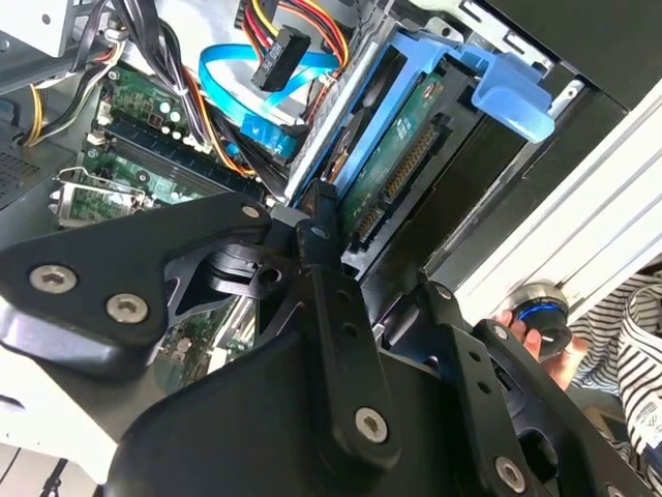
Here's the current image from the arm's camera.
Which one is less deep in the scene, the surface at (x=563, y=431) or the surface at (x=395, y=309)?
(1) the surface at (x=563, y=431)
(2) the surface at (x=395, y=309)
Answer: (1) the surface at (x=563, y=431)
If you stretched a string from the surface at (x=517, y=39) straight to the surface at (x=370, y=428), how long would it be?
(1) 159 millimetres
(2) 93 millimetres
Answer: (1) 159 millimetres
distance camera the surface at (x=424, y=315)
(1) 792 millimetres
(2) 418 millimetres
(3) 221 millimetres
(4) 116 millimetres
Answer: (4) 116 millimetres
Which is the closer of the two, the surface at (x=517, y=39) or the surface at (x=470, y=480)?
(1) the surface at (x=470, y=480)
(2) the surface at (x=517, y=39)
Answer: (1) the surface at (x=470, y=480)
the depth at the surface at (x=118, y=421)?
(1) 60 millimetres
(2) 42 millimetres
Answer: (1) 60 millimetres
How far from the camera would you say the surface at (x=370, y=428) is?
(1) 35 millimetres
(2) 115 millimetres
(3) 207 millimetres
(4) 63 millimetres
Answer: (4) 63 millimetres
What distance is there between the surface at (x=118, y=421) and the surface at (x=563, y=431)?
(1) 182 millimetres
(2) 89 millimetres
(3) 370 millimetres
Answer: (2) 89 millimetres
